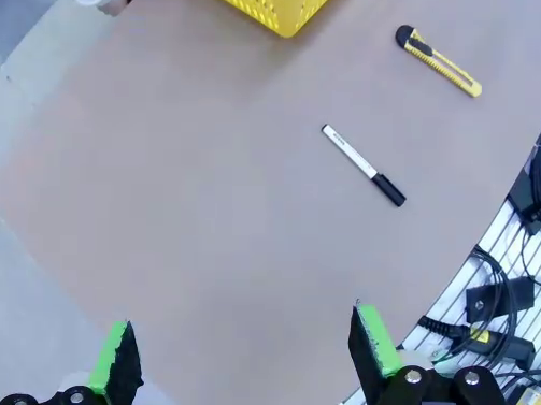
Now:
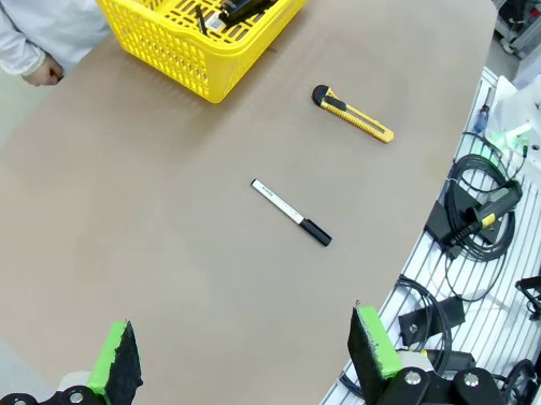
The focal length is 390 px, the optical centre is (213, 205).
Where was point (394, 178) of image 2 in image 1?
[479, 139]
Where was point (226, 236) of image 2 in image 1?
[289, 184]
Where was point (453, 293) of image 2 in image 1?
[526, 273]
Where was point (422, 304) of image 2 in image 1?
[492, 280]
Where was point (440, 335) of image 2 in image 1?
[505, 317]
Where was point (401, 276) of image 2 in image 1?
[476, 246]
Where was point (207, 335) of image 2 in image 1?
[258, 289]
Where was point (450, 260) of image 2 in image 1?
[528, 236]
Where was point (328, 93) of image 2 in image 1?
[413, 35]
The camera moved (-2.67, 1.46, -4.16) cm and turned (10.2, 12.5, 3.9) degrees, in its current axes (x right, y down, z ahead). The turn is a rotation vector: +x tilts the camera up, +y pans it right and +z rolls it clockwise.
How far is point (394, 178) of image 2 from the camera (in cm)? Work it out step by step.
Same point in image 1: (479, 139)
Lens distortion: too large to triangulate
Estimated depth ~ 55.6 cm
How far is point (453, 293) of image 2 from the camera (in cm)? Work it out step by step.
Same point in image 1: (526, 273)
Lens distortion: too large to triangulate
Estimated depth ~ 66.1 cm
